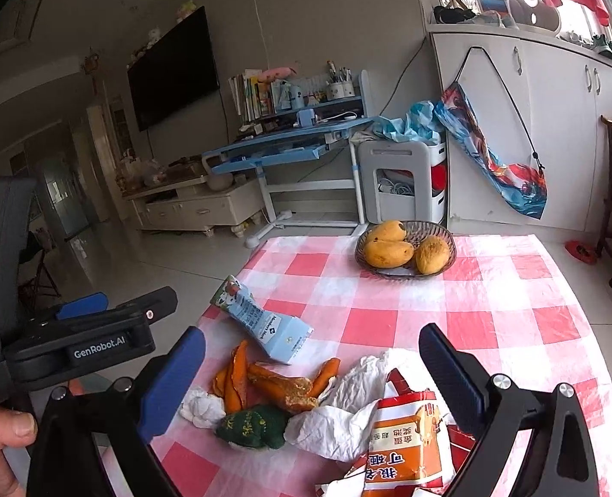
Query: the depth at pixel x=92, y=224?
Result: Pixel x=92, y=224 is at a depth of 319.7 centimeters.
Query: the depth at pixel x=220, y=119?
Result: Pixel x=220, y=119 is at a depth of 167.0 centimeters.
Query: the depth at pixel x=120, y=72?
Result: Pixel x=120, y=72 is at a depth of 186.2 centimeters.
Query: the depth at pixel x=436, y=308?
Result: Pixel x=436, y=308 is at a depth of 27.0 centimeters.
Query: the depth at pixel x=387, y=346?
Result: Pixel x=387, y=346 is at a depth of 24.5 centimeters.
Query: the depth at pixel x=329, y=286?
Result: Pixel x=329, y=286 is at a depth of 34.8 centimeters.
